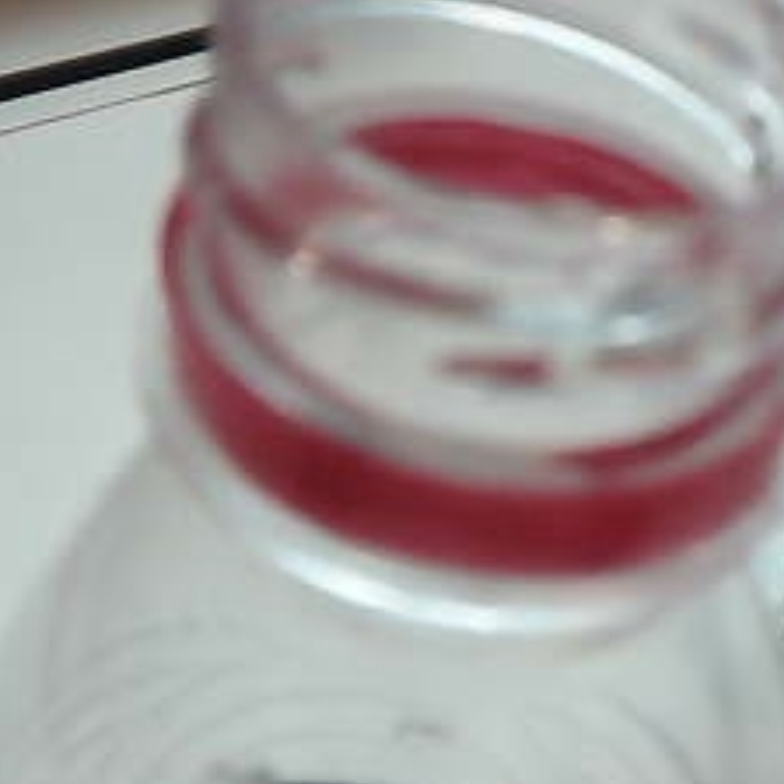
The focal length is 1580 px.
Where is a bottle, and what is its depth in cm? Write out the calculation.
Pixel: (414, 677)
Edge pixels: (26, 609), (760, 654)
Size in pixels = √((760 − 26)² + (654 − 609)²) = 735 px
Physical size ≈ 15.7 cm
Depth = focal length × physical size ÷ size in pixels = 1580 × 15.7 ÷ 735 = 33.7 cm
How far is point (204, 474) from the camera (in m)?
0.37
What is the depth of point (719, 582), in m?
0.36
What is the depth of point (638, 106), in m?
0.52
